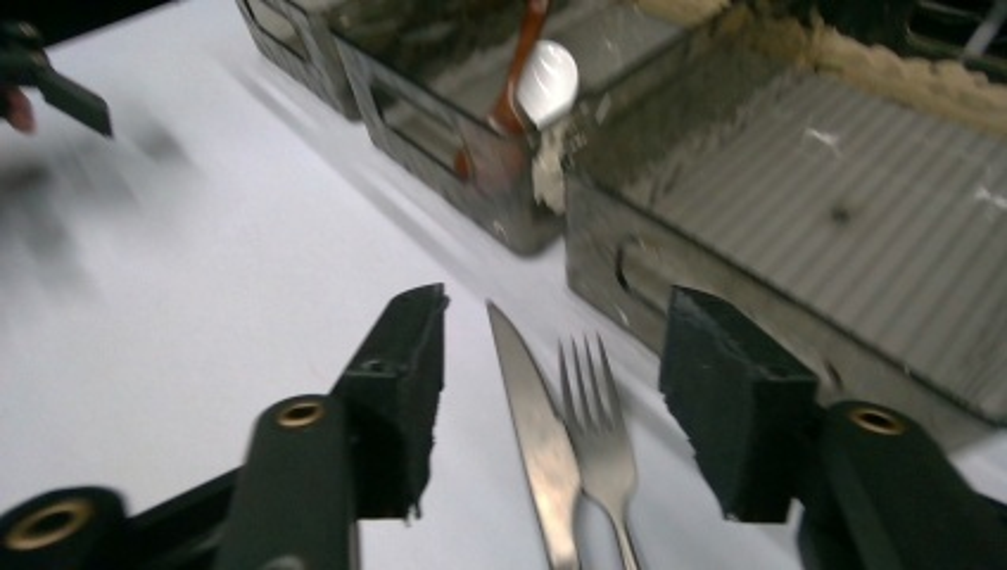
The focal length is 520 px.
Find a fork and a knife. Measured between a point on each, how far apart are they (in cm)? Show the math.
Fork: pixel (597, 426), depth ~ 20.4 cm
Knife: pixel (549, 469), depth ~ 19.7 cm
Difference across the image ~ 2.4 cm
Depth difference = 20.4 - 19.7 = 0.7 cm
Distance = sqrt(difference across the image**2 + depth difference**2) = sqrt(2.4**2 + 0.7**2) = 2.5 cm
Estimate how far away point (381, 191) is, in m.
0.31
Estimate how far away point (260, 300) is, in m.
0.27
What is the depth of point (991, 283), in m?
0.23
